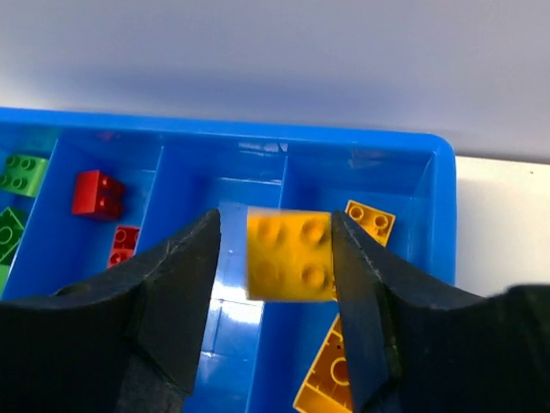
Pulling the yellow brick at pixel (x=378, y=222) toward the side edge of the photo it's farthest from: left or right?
left
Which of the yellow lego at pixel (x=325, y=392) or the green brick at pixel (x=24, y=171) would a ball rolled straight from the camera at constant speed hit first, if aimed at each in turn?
the yellow lego
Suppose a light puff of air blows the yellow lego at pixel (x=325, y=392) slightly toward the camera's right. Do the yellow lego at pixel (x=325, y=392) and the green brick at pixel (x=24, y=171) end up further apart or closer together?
further apart
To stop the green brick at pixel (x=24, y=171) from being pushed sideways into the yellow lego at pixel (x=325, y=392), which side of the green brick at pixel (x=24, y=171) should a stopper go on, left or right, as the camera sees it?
right
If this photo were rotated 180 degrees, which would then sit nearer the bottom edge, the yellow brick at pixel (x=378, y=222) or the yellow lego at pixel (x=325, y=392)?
the yellow brick
